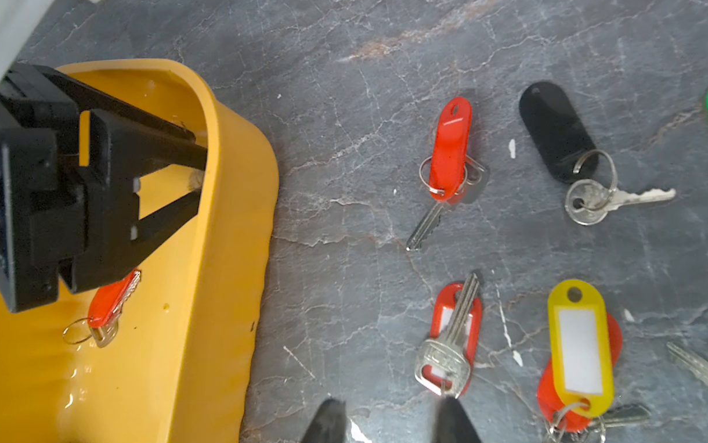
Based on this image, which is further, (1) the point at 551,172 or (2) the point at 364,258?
(2) the point at 364,258

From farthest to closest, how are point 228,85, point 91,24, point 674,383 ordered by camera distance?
point 91,24, point 228,85, point 674,383

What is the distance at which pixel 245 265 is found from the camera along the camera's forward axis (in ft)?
0.677

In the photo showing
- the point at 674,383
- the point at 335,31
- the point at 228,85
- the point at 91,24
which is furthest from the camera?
the point at 91,24

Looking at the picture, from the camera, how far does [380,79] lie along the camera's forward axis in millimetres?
215

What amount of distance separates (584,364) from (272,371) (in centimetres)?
15.7

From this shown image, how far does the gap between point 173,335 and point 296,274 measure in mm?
91

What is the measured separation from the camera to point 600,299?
15.5 centimetres

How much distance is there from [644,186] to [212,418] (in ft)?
0.711

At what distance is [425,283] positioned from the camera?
194mm

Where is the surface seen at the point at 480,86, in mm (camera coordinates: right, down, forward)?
(65, -65, 190)

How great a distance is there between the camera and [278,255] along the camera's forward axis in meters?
0.233

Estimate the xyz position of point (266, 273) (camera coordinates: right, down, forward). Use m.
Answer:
(-0.049, 0.027, 0.236)

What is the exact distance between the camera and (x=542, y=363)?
0.169 m

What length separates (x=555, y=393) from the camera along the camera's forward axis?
162mm

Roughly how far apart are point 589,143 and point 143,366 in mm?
281

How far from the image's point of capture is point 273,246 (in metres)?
0.236

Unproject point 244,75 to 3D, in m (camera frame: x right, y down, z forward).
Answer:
(-0.072, -0.091, 0.259)

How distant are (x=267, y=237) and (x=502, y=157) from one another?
13.2 cm

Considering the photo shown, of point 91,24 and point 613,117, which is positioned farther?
point 91,24

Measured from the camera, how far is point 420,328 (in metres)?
0.193

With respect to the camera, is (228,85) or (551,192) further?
(228,85)

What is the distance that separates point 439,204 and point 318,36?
0.126 meters
